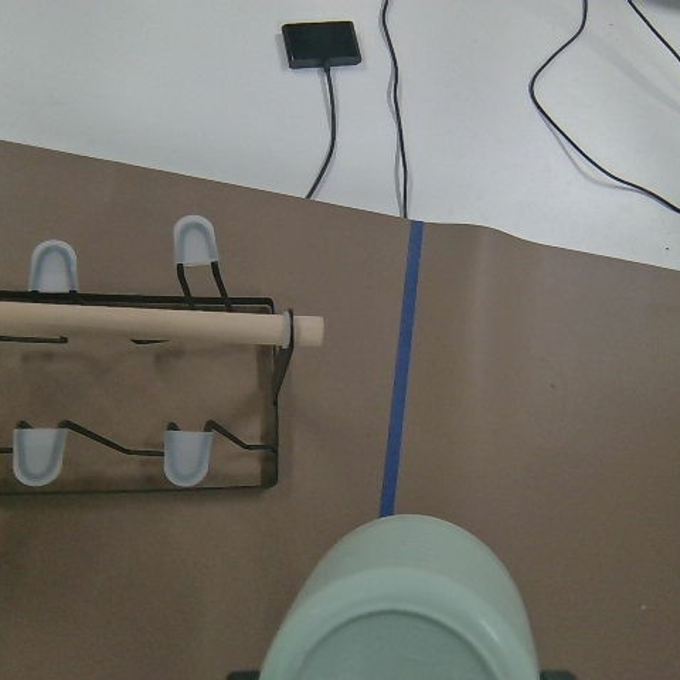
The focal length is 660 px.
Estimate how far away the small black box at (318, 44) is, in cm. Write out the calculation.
Physical size ≈ 7.2 cm
Edges: (286, 46), (356, 42)
Size in pixels = √((356 - 286)² + (46 - 42)²) = 70 px
Depth = focal length × physical size / size in pixels = 660 × 7.2 / 70 = 67.9 cm
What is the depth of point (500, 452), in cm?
48.6
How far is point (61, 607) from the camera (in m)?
0.41
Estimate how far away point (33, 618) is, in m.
0.41
